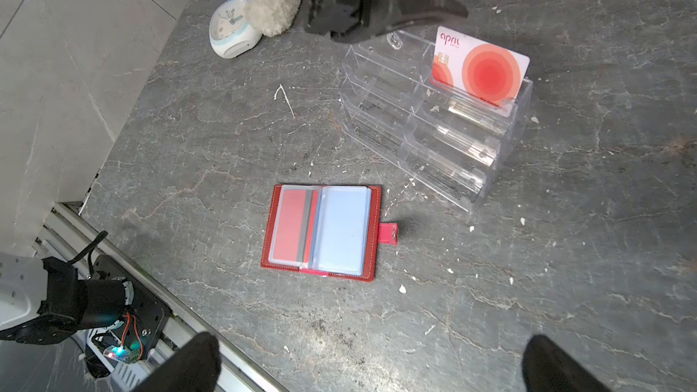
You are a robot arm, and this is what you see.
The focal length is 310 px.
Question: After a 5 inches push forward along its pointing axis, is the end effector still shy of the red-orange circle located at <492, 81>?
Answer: yes

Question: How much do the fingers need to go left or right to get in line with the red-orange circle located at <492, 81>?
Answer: right: 4.3 inches

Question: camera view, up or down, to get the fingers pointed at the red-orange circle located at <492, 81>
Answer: up

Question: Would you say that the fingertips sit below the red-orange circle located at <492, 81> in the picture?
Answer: yes

